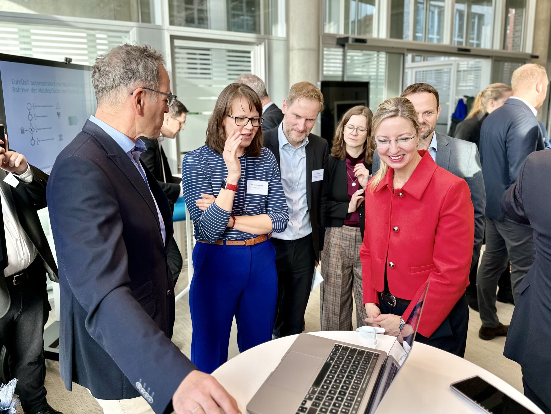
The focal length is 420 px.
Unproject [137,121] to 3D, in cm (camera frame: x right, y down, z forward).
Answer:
(-41, -25, 124)

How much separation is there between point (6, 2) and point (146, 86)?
3.40m

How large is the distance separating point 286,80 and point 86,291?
16.2 feet

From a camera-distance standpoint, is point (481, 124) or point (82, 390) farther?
point (481, 124)

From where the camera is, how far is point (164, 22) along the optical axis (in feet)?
14.8

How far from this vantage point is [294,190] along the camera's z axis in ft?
8.32

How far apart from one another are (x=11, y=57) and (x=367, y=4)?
5345mm

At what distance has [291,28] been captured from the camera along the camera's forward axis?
17.7ft

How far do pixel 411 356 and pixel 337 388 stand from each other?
35 centimetres

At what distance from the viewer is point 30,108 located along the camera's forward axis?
2.63 m

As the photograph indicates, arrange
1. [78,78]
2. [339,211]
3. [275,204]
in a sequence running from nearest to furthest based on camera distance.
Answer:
[275,204], [339,211], [78,78]

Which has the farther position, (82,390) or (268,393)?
(82,390)

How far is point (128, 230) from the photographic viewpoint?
115 centimetres

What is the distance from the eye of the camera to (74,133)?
10.5 ft

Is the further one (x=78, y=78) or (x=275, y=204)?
(x=78, y=78)

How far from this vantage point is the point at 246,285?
2053 mm

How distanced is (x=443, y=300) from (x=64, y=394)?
2233mm

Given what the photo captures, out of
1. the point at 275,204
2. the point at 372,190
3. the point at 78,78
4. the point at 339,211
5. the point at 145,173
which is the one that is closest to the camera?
the point at 145,173

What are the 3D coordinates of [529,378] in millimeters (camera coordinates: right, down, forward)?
(870, 584, 1426)

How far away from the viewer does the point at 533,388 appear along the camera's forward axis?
1416mm

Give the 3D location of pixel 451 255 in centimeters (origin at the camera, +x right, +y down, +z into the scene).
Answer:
(66, 18, 157)

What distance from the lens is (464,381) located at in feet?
3.80

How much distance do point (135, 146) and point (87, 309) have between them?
0.61 m
